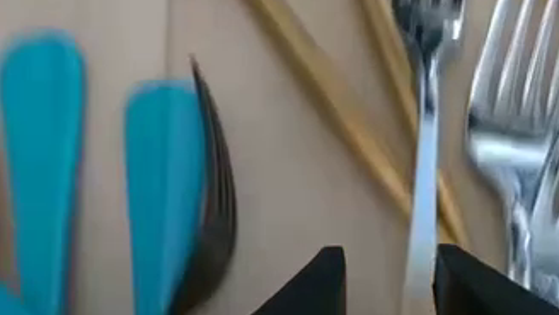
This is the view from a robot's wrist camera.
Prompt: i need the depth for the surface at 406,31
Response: 15.2 cm.

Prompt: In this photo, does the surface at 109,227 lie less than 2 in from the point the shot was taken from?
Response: No.

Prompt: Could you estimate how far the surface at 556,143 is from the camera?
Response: 13.9 cm.

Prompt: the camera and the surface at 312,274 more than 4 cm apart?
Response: Yes.

